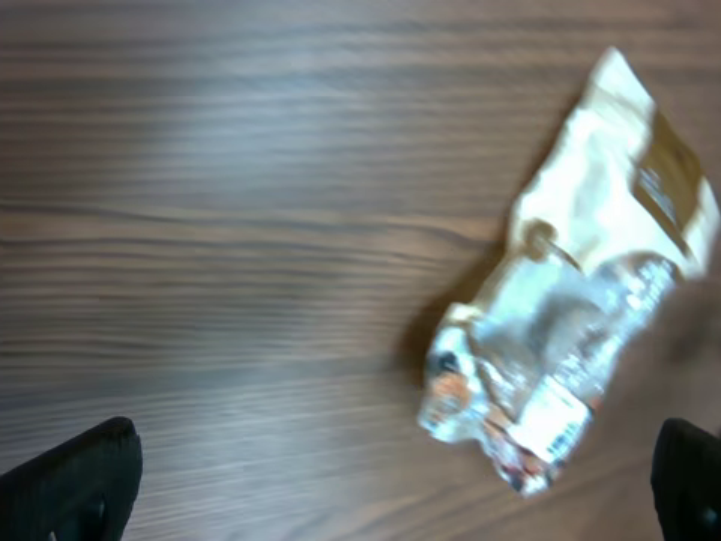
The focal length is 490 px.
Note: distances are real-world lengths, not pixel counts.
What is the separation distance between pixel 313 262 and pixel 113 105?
0.099m

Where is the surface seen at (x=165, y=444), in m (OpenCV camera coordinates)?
(-0.088, 0.078, 0.224)

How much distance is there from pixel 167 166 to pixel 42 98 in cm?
4.5

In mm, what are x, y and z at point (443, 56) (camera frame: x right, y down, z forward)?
(38, -98, 221)

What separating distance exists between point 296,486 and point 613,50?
0.932 ft

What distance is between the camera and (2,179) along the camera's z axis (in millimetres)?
178

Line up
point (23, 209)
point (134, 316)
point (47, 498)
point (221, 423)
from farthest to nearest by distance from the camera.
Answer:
point (221, 423), point (134, 316), point (23, 209), point (47, 498)

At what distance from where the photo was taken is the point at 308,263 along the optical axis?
22.5 cm

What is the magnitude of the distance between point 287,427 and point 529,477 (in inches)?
5.60

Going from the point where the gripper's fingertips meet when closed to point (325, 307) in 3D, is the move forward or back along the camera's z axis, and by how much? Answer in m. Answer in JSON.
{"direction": "forward", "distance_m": 0.138}

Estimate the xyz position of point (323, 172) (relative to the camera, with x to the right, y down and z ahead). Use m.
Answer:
(-0.016, -0.043, 0.216)

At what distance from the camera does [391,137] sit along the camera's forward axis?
0.222 meters

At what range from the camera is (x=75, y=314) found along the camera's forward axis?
7.78 inches

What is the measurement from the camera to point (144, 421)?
0.218m

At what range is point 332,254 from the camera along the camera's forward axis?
0.227 metres

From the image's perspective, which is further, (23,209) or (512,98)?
(512,98)

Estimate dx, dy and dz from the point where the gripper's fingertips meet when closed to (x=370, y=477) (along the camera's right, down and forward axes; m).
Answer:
(0.001, 0.080, 0.174)

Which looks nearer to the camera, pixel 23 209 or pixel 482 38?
pixel 23 209

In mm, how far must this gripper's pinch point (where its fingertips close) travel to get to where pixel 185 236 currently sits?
141

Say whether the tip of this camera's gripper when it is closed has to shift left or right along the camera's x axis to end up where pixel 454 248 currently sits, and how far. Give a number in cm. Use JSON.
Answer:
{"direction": "right", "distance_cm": 4.4}

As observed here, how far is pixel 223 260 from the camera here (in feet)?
0.694

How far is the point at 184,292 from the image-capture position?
210mm

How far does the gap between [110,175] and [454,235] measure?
0.155 m

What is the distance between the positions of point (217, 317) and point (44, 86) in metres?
0.106

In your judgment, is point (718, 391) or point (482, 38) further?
point (718, 391)

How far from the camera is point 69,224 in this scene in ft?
0.619

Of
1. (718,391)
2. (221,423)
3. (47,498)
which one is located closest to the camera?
(47,498)
